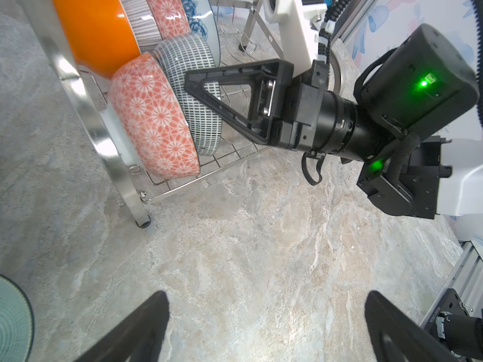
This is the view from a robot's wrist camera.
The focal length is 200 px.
To point right at the orange bowl at (94, 18), the image-frame shift for the gripper is up.
Relative to the gripper, the orange bowl at (94, 18) is on the left.
In the wrist camera image, the vertical offset of the pink floral bowl at (143, 98) from the gripper's pointing line is 7.1 cm up.
With the gripper as reference, the pink floral bowl at (143, 98) sits to the left.
